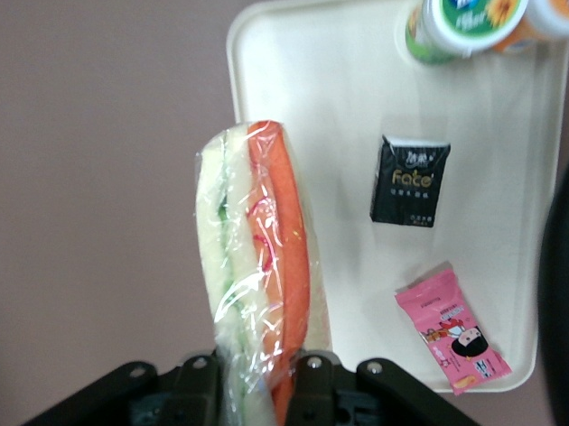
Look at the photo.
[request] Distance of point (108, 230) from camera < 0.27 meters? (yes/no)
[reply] No.
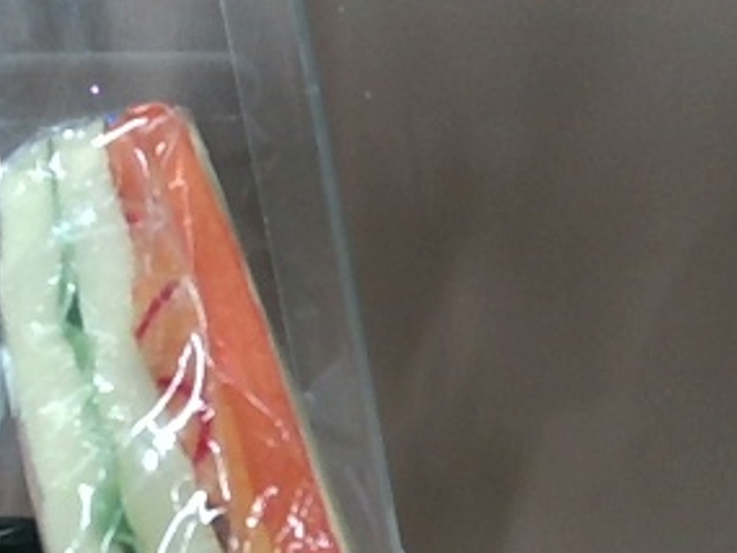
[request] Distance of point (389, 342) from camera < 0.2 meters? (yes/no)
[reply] No.
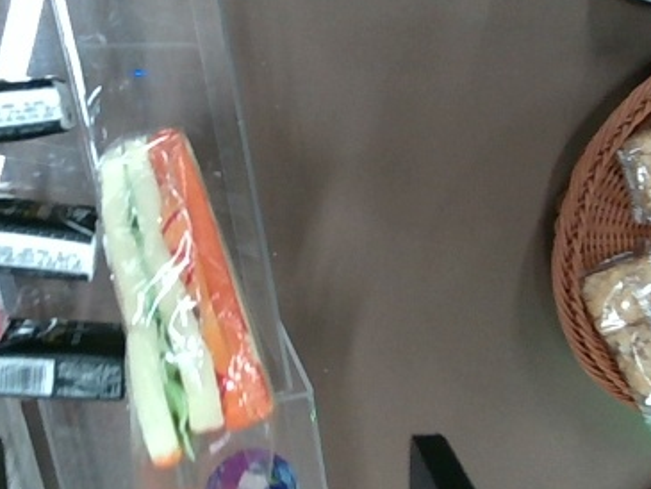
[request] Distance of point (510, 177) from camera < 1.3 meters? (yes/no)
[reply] Yes.
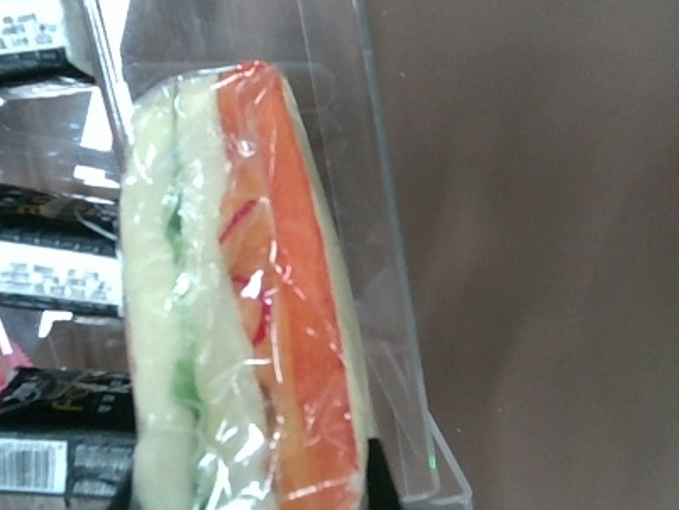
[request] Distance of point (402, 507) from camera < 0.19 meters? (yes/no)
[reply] Yes.
